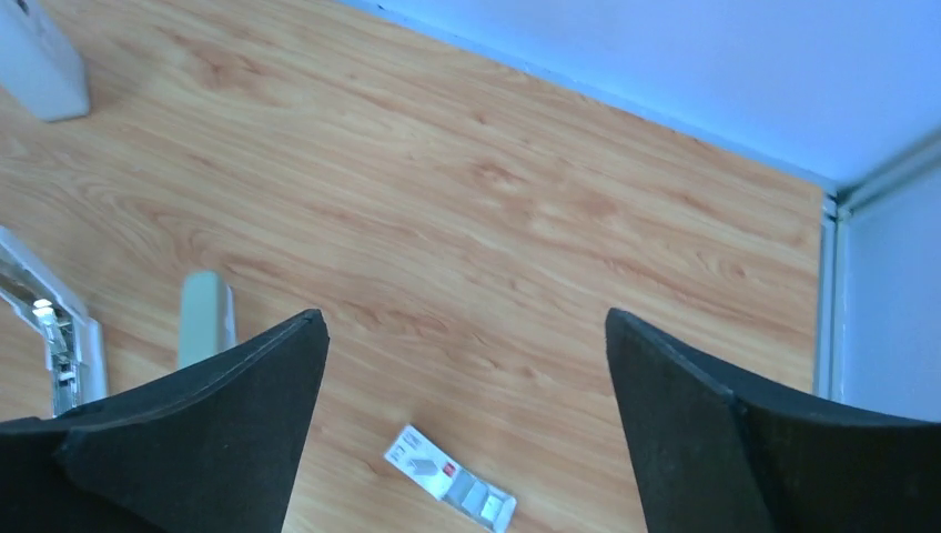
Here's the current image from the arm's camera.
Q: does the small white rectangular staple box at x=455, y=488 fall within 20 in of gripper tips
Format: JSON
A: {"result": true}
